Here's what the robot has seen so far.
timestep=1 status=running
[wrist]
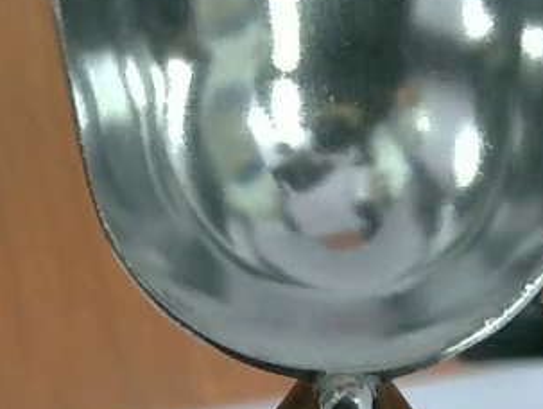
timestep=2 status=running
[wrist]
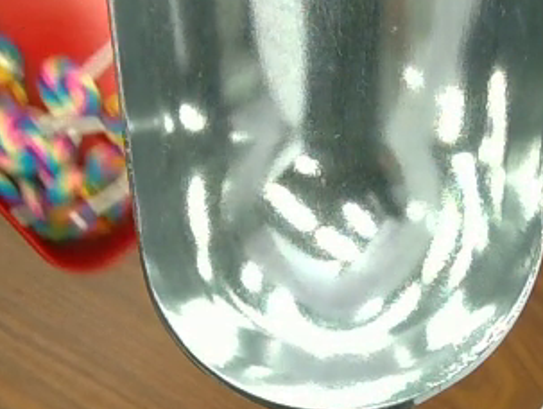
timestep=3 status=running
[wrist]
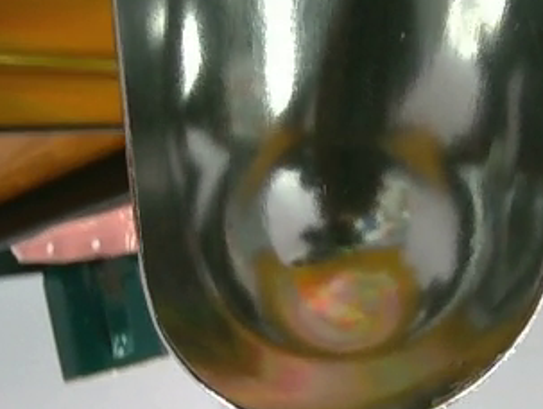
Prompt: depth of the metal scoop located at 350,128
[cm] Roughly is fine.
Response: Roughly 10 centimetres

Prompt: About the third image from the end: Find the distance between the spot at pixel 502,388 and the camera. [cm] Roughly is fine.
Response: Roughly 68 centimetres

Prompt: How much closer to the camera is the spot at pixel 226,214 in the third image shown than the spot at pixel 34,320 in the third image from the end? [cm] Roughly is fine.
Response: 30 centimetres

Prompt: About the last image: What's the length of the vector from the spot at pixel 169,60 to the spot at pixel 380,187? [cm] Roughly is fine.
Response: Roughly 3 centimetres

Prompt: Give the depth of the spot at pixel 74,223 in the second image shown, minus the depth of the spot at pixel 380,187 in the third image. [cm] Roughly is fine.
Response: 26 centimetres

